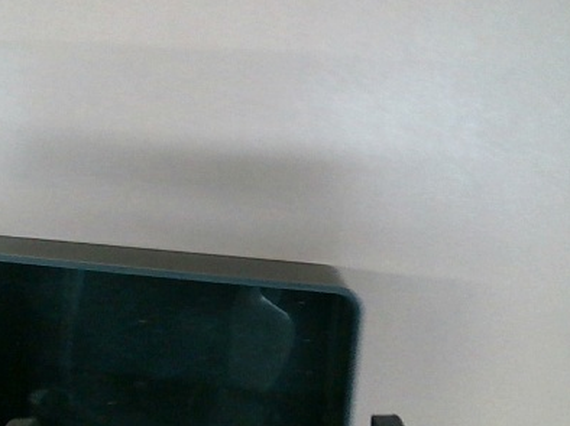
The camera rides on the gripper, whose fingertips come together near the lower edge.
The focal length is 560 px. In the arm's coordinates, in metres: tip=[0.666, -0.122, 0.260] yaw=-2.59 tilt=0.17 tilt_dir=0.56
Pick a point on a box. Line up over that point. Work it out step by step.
Box: pixel (112, 379)
Going straight down, the gripper lands at: (283, 265)
Gap right in the picture ≈ -0.139 m
Gap up in the picture ≈ -0.099 m
Picture right, in the arm's axes = (cos(yaw), sin(yaw)) = (cos(-2.59), sin(-2.59)) = (-0.852, -0.524)
Picture up, in the arm's axes = (-sin(yaw), cos(yaw)) = (0.524, -0.852)
Move = gap right × picture right + gap up × picture up = -0.139 × (-0.852, -0.524) + (-0.099) × (0.524, -0.852) = (0.067, 0.157) m
Target = tip + move = (0.666, -0.122) + (0.067, 0.157) = (0.733, 0.035) m
Distance to move = √(0.067² + 0.157²) = 0.171 m
Lined up before the move (within 0.02 m)? 0.171 ≥ 0.02, so no
